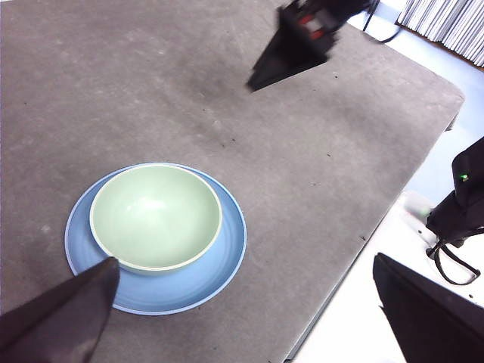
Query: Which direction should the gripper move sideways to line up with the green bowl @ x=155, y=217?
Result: left
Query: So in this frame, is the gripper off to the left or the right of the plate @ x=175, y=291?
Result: right
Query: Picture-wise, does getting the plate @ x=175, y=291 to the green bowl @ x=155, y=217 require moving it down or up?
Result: up
